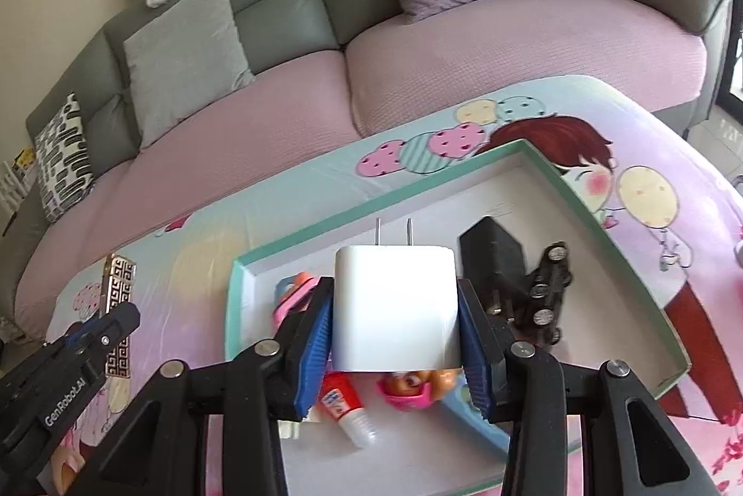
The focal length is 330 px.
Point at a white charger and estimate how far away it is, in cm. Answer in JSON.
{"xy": [395, 294], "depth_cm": 10.0}
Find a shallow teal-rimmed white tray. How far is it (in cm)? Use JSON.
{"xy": [425, 458], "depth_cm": 15.6}
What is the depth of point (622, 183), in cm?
23.2
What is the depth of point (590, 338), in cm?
17.2
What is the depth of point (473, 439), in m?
0.16
